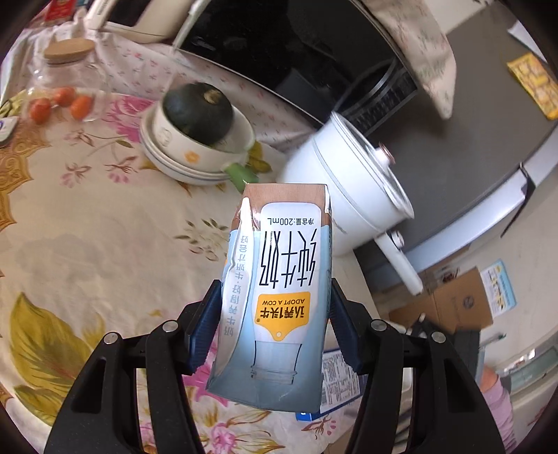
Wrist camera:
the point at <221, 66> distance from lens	28.0 cm
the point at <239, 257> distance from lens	10.5 cm
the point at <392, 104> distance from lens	37.8 cm
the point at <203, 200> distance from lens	28.4 cm
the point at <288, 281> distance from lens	9.7 cm
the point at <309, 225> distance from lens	10.6 cm
